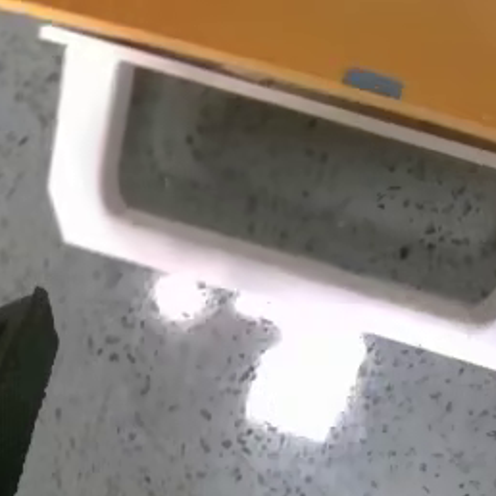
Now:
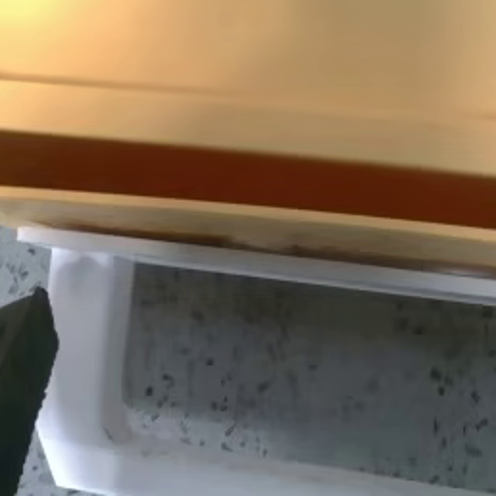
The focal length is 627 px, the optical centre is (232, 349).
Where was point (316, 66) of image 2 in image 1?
out of view
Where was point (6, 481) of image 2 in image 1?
on the gripper
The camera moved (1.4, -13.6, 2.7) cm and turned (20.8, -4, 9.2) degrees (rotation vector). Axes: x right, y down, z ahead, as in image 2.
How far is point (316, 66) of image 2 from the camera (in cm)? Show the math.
Match in image 1: out of view, so can't triangulate
Depth ≈ 9.4 cm
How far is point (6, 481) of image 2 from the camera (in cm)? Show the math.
Match in image 1: it moves with the camera, so can't triangulate
Depth ≈ 9.9 cm
